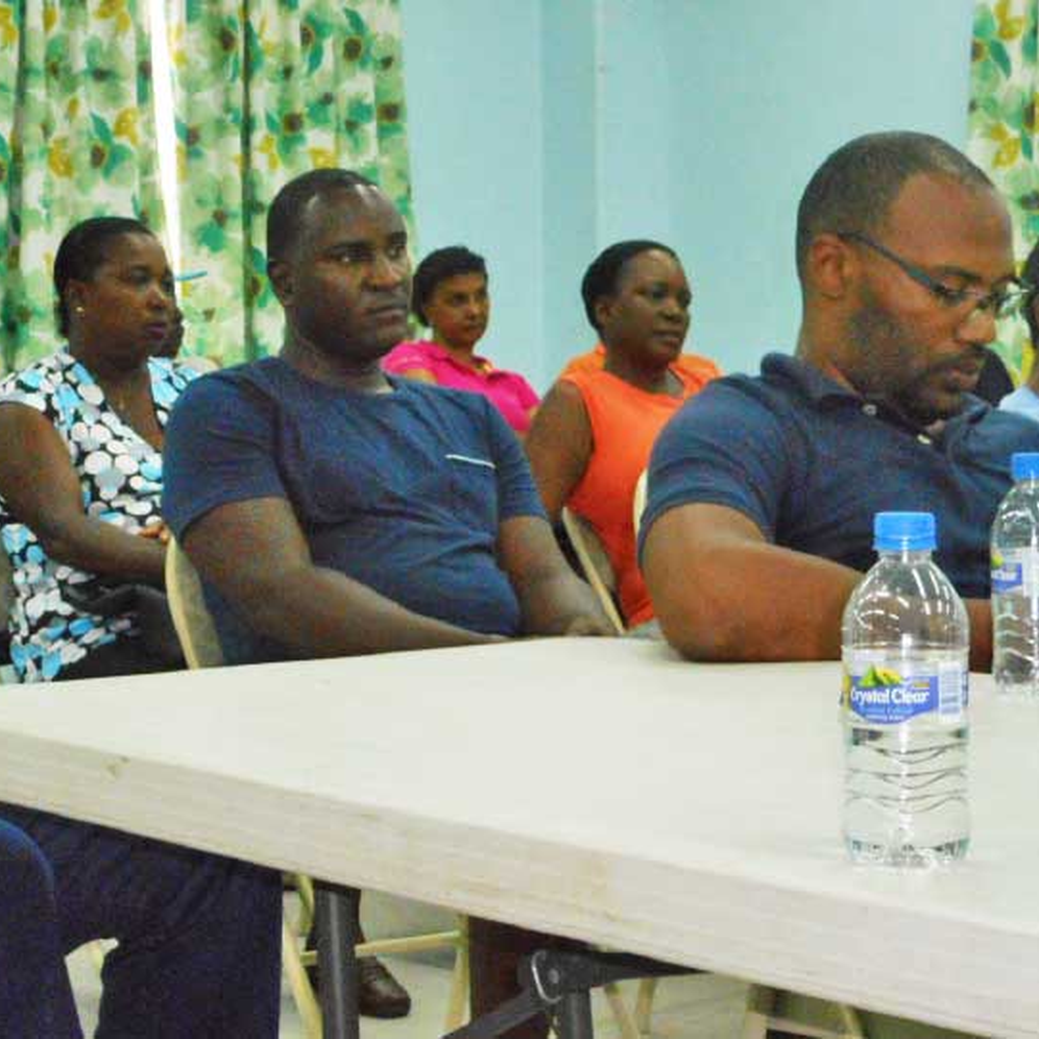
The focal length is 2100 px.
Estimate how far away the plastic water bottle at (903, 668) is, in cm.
112.9
